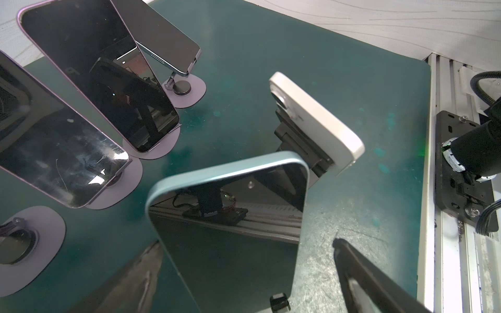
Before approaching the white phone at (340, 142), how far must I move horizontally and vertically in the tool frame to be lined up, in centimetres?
5.0 centimetres to the right, 4.9 centimetres up
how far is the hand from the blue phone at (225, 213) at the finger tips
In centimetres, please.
around 2.9 centimetres
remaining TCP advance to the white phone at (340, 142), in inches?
around 0.9 inches
